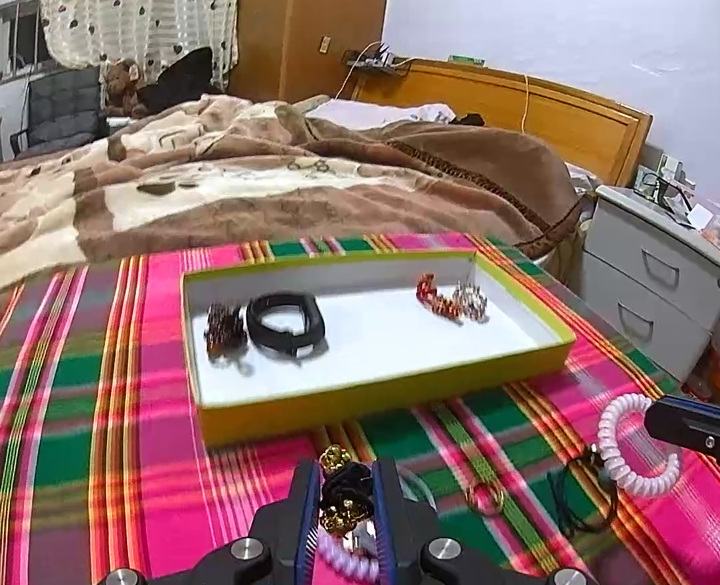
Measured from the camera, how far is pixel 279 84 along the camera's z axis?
6.058 ft

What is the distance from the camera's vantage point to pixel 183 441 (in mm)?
204

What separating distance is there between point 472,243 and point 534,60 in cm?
127.3

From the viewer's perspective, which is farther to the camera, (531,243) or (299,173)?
(299,173)

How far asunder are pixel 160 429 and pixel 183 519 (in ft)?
0.21

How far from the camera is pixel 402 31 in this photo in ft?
5.97

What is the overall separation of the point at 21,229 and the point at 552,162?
3.644 ft

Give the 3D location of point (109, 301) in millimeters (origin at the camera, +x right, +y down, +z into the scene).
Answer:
(-218, 0, 313)

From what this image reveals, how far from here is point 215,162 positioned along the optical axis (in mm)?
986

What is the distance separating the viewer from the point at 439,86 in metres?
1.63

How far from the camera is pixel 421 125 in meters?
1.15

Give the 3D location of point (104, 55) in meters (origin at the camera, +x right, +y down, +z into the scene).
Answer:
(-1.456, -1.483, 1.790)

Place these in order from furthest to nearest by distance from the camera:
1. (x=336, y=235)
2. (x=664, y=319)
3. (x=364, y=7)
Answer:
(x=364, y=7) > (x=664, y=319) > (x=336, y=235)

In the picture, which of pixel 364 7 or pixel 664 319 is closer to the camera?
pixel 664 319

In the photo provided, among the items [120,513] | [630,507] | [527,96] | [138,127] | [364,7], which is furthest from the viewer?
[364,7]

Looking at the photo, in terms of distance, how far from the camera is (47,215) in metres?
0.58

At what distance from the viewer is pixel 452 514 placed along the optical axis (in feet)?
0.61

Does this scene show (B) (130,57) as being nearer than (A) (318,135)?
No

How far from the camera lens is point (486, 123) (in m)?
1.47

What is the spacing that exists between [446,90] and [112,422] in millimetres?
1772

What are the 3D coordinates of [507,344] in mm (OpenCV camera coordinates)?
(124, 41, 329)

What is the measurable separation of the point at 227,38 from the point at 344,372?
8.591ft

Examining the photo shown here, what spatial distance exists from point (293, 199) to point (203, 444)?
59.3 cm
